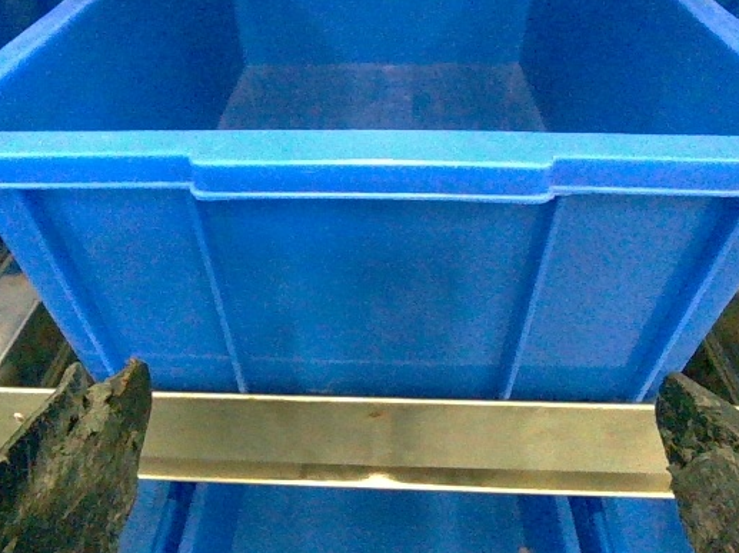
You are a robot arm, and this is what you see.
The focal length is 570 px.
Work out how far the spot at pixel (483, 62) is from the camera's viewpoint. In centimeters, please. Close to 61.7 centimeters.
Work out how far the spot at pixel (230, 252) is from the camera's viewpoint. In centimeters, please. Close to 22.1 centimeters.
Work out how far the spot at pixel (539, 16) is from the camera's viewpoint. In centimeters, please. Close to 52.8 centimeters.
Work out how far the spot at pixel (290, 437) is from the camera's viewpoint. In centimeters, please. Close to 28.6 centimeters.
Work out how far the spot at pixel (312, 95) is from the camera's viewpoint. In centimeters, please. Close to 57.0 centimeters.
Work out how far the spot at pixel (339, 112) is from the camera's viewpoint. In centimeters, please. Close to 54.7 centimeters.
